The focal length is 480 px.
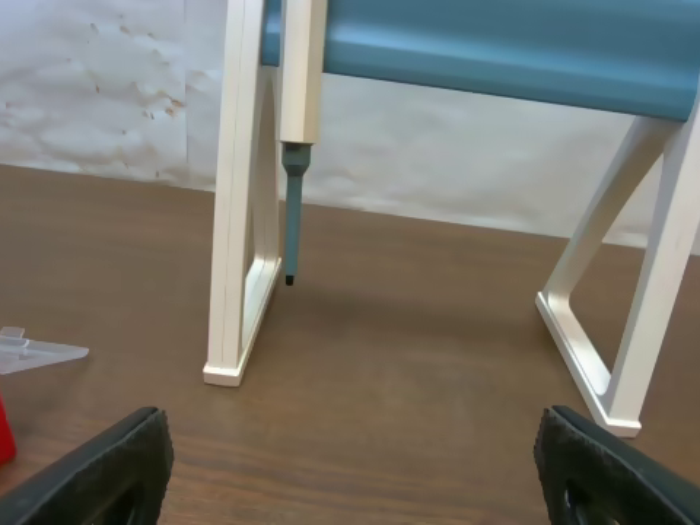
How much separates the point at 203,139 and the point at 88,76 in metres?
0.15

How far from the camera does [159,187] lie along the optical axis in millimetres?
623

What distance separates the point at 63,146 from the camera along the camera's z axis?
62.2 cm

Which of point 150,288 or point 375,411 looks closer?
point 375,411

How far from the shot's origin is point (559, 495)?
0.09m

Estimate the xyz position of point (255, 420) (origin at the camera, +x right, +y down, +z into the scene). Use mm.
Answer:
(-62, 105, 316)

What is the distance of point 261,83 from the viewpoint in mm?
292

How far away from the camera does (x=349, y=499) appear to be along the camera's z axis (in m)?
0.27

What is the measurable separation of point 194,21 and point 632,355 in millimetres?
550

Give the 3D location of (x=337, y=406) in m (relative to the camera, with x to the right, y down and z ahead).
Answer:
(-0.009, 0.101, 0.334)

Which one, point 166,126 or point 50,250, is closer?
point 50,250

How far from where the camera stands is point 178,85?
1.901ft

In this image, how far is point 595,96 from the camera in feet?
0.93

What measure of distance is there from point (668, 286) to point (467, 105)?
343 mm

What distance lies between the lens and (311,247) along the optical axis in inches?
20.97

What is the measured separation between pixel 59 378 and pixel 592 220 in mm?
435

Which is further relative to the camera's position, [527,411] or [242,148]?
[527,411]

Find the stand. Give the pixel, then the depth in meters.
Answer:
(241, 219), 0.307 meters
